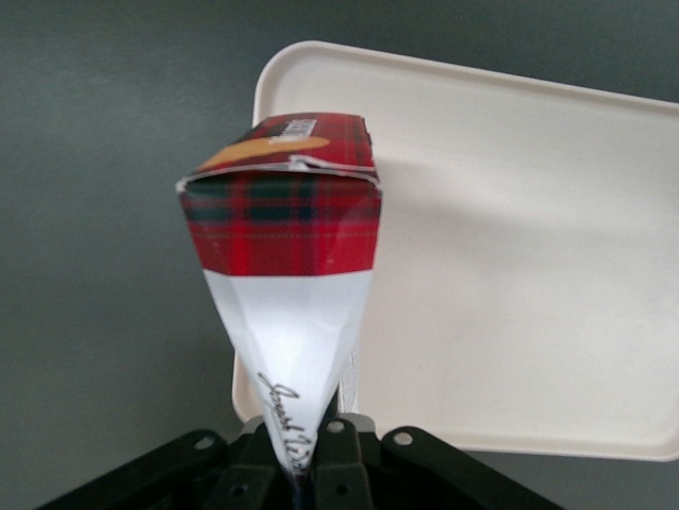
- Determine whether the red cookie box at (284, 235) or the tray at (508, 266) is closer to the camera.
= red cookie box
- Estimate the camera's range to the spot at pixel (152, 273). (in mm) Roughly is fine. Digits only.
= 271
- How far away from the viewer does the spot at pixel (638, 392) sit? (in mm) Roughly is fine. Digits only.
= 325
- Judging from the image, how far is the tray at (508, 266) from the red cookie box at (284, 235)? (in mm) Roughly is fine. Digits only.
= 240
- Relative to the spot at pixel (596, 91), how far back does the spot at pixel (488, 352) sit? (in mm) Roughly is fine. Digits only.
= 45
